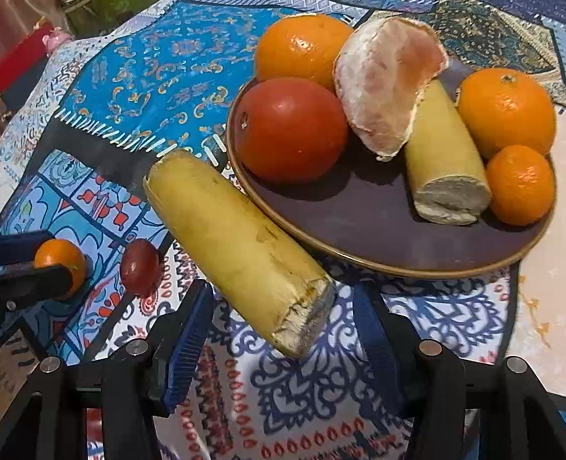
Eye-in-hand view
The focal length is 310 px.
**If you measured from the camera, would the surface at x=160, y=7 or the tomato at x=292, y=129 be closer?**
The tomato at x=292, y=129.

**The brown plate at x=370, y=226: more than 9 inches from the lens or not?**
No.

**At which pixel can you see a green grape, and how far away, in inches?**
Green grape not visible.

**Locate a large orange and estimate the distance from the camera (inches).**
x=303, y=44, 5.3 inches

**Depth of the surface at x=407, y=140 from the viewer? Measure in inches.**
5.1 inches.

